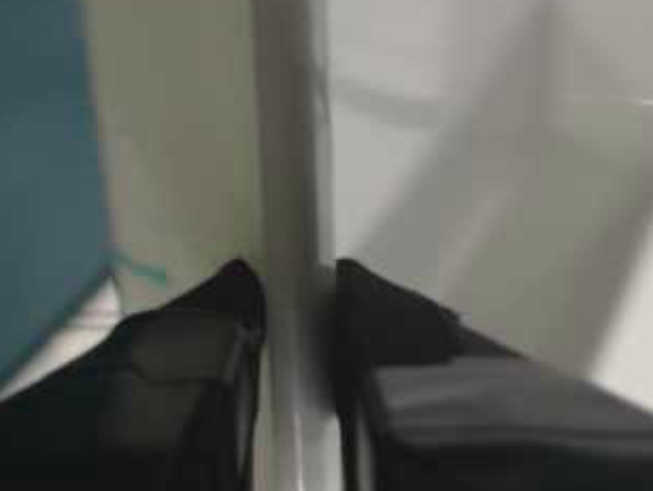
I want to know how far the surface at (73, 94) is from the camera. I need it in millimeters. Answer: 786 millimeters
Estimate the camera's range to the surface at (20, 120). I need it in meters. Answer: 0.74 meters
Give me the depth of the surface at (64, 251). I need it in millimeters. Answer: 799 millimeters
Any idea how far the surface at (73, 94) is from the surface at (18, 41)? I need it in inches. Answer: 3 inches
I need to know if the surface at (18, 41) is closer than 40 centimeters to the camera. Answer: No
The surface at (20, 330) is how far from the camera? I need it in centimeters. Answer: 77 centimeters
